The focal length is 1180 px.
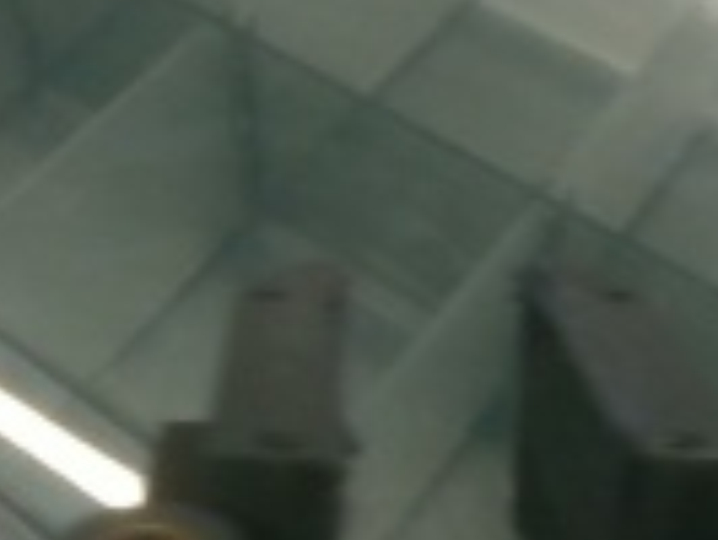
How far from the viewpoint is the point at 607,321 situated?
0.09 m

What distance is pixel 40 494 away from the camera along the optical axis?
122 millimetres

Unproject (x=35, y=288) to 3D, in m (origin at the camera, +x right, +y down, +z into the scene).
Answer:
(-0.040, 0.002, 0.145)

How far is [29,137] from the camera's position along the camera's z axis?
192mm

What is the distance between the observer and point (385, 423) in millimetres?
108

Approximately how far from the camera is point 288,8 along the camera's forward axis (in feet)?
0.53

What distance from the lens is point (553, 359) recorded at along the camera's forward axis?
0.09m

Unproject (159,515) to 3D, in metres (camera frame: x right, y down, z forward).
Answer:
(-0.012, 0.015, 0.071)

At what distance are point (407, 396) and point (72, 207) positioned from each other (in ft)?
0.18

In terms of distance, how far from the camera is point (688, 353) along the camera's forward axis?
8.6cm

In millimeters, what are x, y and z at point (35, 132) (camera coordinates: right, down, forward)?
(-53, -23, 193)

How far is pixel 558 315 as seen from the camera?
91mm

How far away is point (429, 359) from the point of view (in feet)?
0.39

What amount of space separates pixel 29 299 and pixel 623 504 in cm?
9.1
